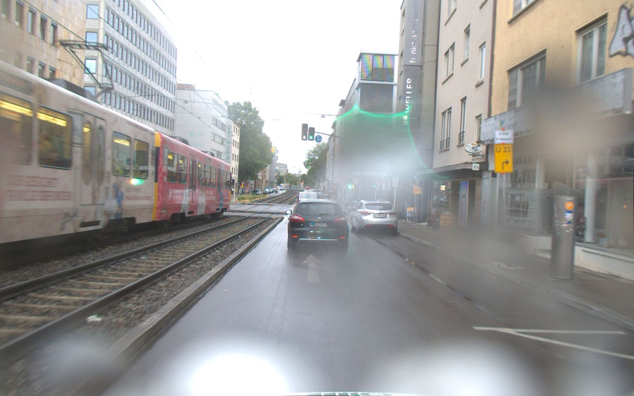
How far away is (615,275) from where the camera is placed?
1103 cm

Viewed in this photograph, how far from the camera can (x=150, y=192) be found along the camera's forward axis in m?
17.3

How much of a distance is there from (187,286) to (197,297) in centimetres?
47

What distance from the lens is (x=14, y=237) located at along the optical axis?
943cm

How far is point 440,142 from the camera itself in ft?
93.2

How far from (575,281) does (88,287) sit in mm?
8634

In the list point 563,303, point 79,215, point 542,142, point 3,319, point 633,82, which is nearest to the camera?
point 3,319

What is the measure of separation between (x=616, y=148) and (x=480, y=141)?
5.88 meters

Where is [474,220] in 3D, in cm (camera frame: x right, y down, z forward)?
(613, 99, 2141)

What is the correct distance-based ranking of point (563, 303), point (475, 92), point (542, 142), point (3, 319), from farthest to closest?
point (475, 92) > point (542, 142) > point (563, 303) > point (3, 319)

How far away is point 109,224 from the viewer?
13.8 meters

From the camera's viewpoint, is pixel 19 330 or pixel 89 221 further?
pixel 89 221

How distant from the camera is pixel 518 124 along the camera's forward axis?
14.8 meters

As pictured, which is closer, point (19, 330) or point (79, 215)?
point (19, 330)

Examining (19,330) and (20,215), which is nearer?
(19,330)

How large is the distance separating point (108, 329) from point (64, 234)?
626 cm

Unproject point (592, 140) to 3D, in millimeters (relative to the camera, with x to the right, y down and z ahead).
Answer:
(6152, -1178, 12143)

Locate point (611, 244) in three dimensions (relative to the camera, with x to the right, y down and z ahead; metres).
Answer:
(6.40, 1.05, 11.79)

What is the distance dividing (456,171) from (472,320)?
15.1m

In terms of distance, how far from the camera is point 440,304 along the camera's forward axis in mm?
8060

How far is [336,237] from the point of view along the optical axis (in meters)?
14.6

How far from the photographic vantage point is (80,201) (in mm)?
11942

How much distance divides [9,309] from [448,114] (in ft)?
76.1
